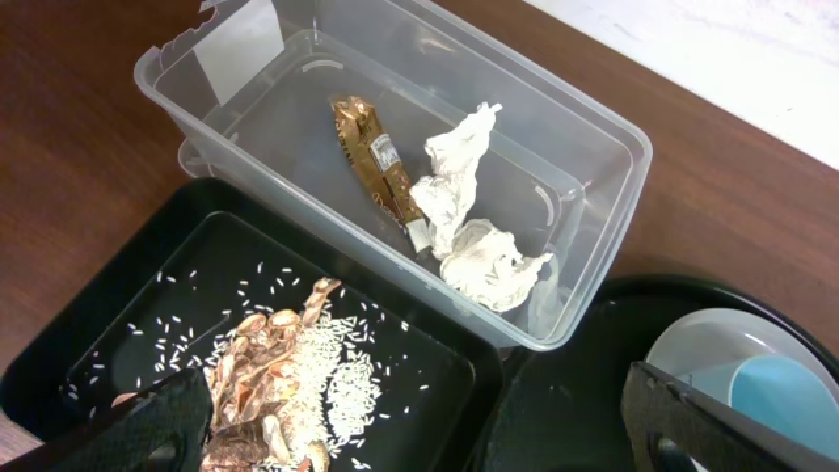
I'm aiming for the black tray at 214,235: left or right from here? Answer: left
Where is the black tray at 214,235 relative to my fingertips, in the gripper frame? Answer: 6.4 inches left, then 2.9 inches down, then 9.1 inches forward
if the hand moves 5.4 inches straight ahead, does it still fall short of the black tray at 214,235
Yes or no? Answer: yes
